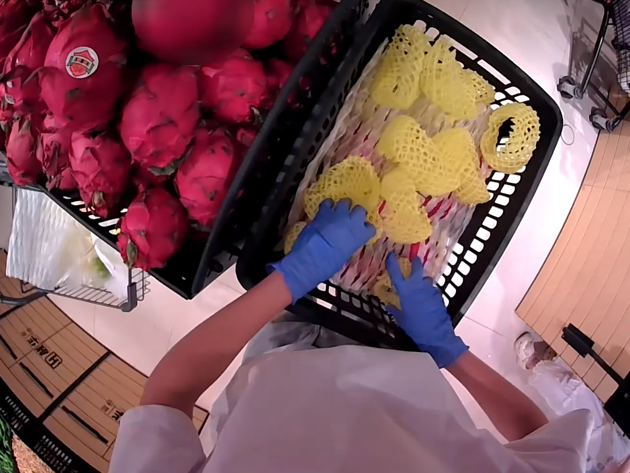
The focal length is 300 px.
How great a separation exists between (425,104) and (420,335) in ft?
1.159

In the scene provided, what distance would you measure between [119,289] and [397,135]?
0.757 metres

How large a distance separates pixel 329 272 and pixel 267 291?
83 millimetres

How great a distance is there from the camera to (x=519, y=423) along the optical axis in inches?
10.63

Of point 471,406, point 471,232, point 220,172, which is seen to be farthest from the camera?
point 471,232

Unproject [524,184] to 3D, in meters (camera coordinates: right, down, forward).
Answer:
(0.316, -0.084, 0.368)

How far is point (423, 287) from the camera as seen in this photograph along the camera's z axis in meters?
0.436

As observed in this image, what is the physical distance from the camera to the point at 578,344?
30.65 inches

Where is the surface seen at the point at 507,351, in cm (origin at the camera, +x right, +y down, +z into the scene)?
(108.9, 63.6, 134.4)

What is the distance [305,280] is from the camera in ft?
1.199

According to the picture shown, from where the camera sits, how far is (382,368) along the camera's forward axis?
0.325 metres

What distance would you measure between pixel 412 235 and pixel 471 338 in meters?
1.420

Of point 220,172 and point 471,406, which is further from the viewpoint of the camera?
point 471,406

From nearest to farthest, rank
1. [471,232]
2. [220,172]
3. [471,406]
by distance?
[220,172] < [471,406] < [471,232]

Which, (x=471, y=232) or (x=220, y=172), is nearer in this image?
(x=220, y=172)

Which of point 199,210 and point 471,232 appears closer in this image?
point 199,210

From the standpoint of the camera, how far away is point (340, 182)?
1.510ft

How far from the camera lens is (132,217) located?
27.5 centimetres

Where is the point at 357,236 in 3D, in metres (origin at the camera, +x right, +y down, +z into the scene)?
(0.057, -0.001, 0.399)

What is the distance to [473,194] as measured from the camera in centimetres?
40.5

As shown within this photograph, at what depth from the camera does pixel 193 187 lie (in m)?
0.288

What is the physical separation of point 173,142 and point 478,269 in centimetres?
42.9

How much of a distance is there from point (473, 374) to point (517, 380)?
5.024ft
